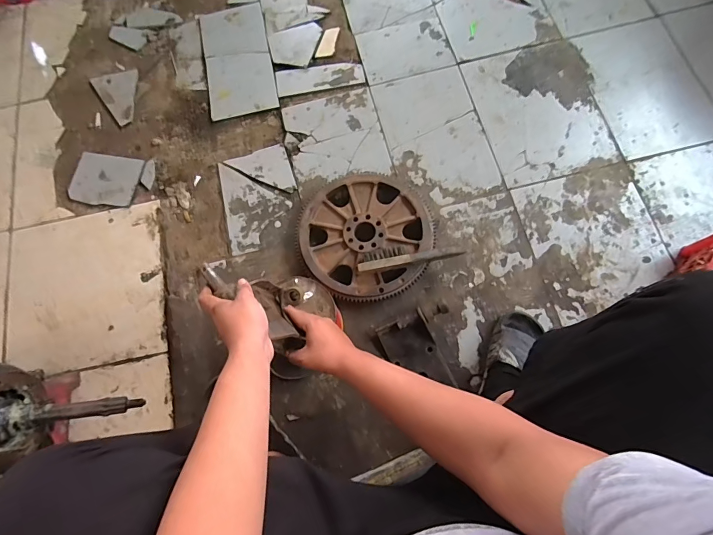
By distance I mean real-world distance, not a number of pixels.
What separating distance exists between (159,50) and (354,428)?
1.110 metres

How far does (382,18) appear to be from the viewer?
41.58 inches

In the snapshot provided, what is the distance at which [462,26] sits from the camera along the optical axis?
103.4 centimetres

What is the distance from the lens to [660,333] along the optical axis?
1.268 ft

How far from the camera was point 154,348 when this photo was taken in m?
0.895

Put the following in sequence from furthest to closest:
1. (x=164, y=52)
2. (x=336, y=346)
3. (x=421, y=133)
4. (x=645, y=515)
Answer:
(x=164, y=52) > (x=421, y=133) > (x=336, y=346) > (x=645, y=515)

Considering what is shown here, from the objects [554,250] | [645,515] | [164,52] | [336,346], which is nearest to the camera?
[645,515]

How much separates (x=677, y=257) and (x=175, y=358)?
1.099 meters

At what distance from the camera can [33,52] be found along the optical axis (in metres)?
1.056

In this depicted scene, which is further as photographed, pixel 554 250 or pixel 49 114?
pixel 49 114

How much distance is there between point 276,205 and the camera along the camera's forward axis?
0.961 meters

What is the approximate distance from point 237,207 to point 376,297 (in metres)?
0.408

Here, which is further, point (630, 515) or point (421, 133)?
point (421, 133)

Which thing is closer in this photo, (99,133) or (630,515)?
(630,515)

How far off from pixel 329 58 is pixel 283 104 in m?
0.182

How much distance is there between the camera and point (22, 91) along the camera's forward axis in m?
1.047

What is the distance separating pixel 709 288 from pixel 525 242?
1.795 feet

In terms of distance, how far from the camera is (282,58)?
1.045m

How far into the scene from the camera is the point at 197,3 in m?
1.106

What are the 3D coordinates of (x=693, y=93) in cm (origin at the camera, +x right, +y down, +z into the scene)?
(76.3, -39.3, 88.6)

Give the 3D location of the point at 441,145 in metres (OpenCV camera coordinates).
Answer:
(0.209, -0.301, 0.965)

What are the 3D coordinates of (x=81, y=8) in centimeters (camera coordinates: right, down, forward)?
(-76.2, -71.7, 108.4)

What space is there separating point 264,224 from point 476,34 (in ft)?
2.437
